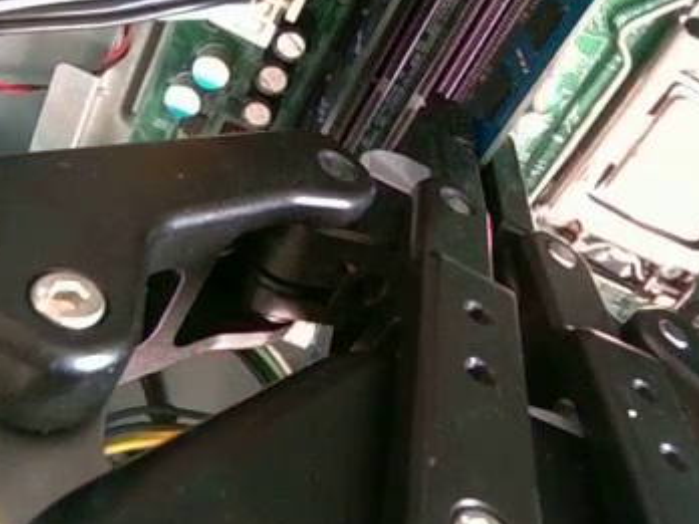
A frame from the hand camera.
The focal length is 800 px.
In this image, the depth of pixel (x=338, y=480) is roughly eight centimetres.
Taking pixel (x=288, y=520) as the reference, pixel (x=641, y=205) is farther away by twelve centimetres.
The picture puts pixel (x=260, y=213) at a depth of ten centimetres.
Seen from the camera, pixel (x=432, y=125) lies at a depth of fifteen centimetres.
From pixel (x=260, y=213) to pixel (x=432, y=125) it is six centimetres.
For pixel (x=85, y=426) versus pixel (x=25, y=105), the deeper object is pixel (x=25, y=105).
